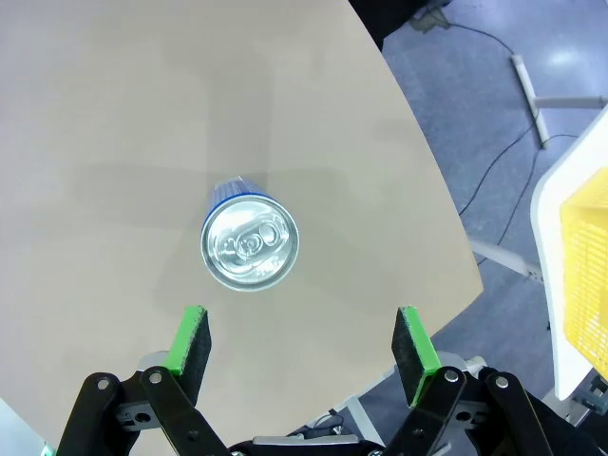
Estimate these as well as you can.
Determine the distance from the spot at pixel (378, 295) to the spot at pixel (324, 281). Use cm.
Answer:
It's about 6.6 centimetres.
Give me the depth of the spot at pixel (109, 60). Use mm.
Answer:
That's 241 millimetres.
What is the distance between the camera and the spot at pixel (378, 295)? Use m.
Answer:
The depth is 0.360 metres.
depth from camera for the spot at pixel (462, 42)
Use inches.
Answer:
Its depth is about 47.1 inches.
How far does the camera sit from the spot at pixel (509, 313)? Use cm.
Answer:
167.4 centimetres, roughly.
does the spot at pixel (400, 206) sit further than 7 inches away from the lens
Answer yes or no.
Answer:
yes
